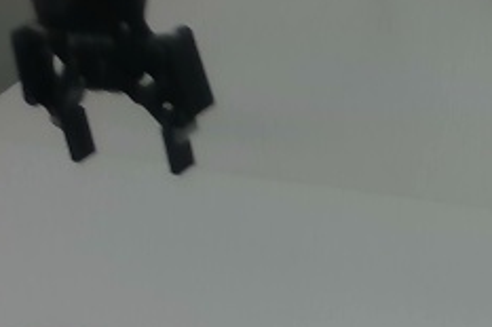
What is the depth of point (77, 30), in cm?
83.6
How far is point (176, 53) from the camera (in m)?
0.841
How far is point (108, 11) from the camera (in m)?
0.834
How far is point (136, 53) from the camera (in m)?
0.854
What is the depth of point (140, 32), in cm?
85.6
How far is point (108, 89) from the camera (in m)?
0.884
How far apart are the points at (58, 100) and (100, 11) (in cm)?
10.4
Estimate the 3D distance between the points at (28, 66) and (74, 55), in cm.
5.6
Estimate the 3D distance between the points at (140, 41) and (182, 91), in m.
0.045
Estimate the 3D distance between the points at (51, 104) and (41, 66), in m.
0.028
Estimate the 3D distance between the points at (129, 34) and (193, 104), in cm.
6.2
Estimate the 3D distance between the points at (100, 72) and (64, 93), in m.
0.037
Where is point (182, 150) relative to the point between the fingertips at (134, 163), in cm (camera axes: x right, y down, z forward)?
4.0, -0.6, -4.0
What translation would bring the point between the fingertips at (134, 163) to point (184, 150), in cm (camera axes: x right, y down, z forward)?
4.2, -0.6, -4.1
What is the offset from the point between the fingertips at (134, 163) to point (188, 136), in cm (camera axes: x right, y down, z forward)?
4.4, -1.6, -4.0
